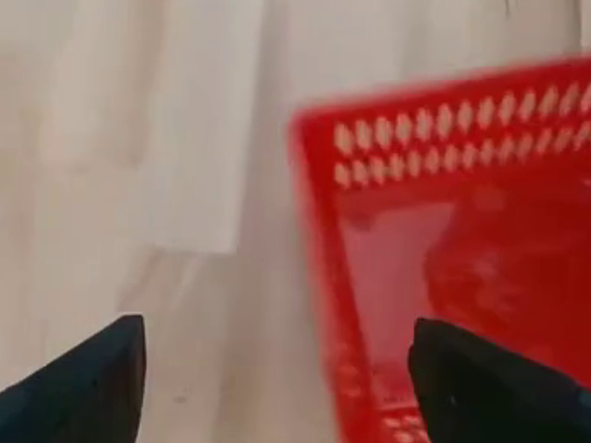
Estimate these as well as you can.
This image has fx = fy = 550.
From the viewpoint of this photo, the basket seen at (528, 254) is 235 millimetres away.
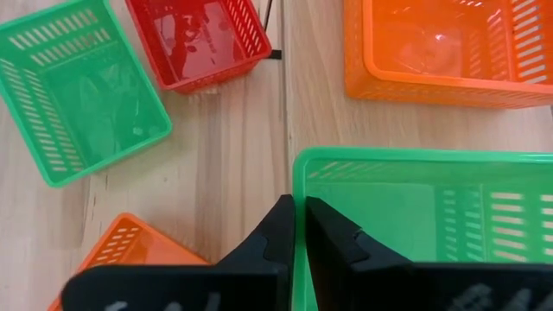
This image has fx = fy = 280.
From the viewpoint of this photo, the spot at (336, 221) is 80 millimetres away.
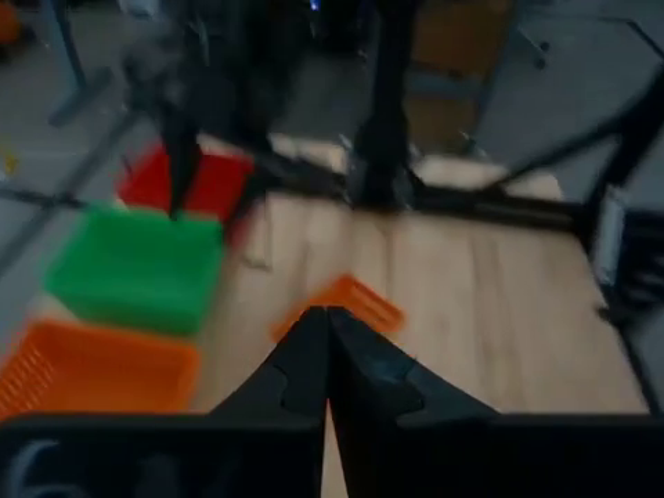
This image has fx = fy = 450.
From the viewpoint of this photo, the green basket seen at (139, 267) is 482 millimetres away.
